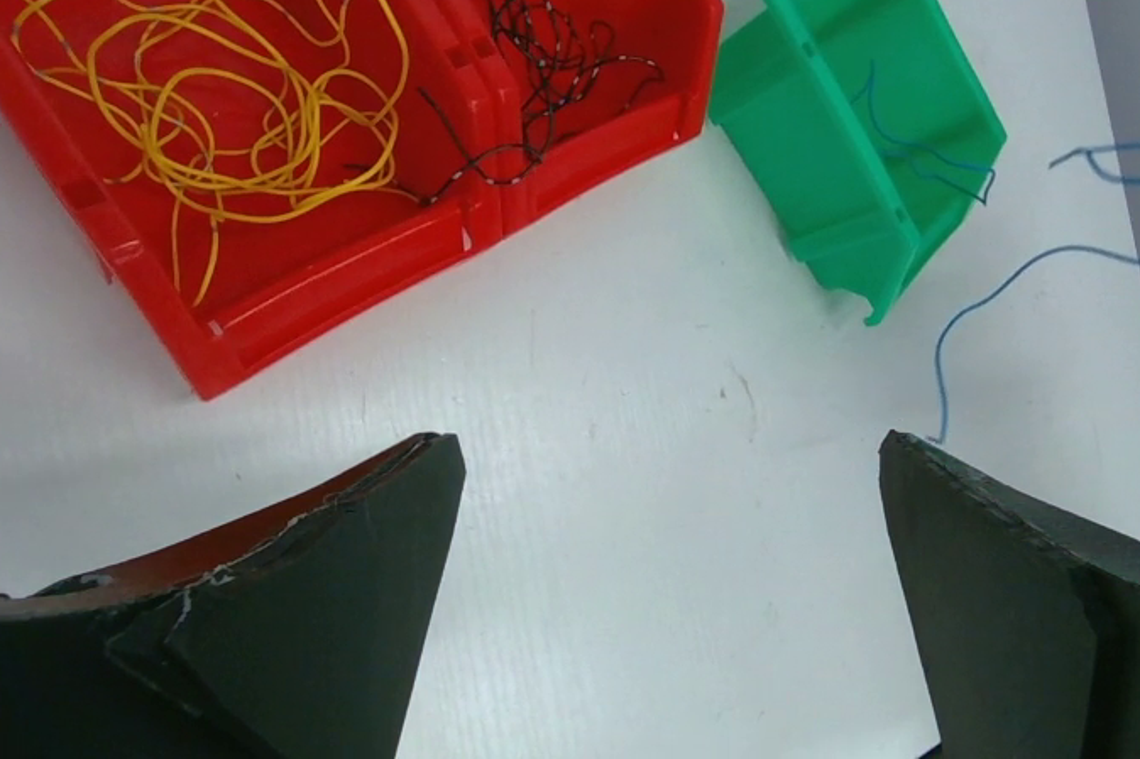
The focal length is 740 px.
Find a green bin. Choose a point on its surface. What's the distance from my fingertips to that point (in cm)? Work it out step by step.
Where the fingertips would meet: pixel (666, 453), depth ~ 14.9 cm
Green bin: pixel (851, 27), depth ~ 42.3 cm
Ahead = object depth - fingertip depth = 42.3 - 14.9 = 27.4 cm
Right of the fingertips ~ 10.4 cm
Down from the fingertips ~ -21.2 cm
Total distance = sqrt(ahead**2 + right**2 + down**2) = sqrt(27.4**2 + 10.4**2 + (-21.2)**2) = 36.2 cm
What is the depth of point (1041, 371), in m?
0.55
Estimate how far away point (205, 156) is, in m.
0.25
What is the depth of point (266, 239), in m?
0.27
